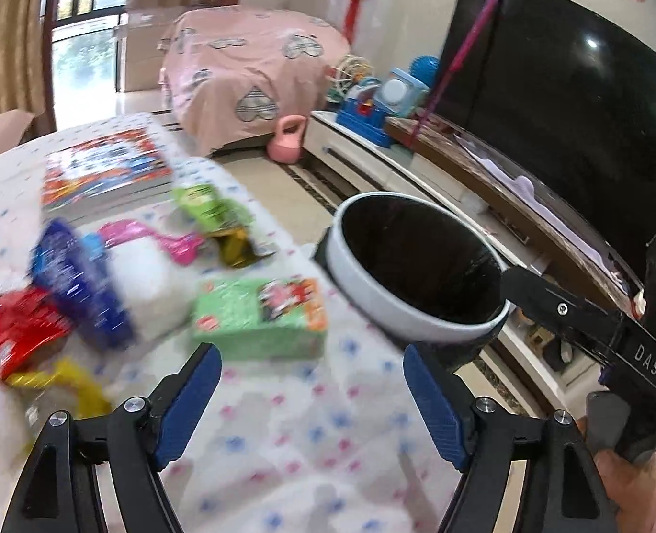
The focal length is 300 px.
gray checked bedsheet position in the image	Not in frame.
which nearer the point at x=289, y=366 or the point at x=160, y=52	point at x=289, y=366
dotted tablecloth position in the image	x=276, y=471
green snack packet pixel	x=259, y=320
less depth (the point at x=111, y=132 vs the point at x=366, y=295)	point at x=366, y=295
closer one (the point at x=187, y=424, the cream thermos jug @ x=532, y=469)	Can't see any cream thermos jug.
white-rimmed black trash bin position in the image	x=401, y=308
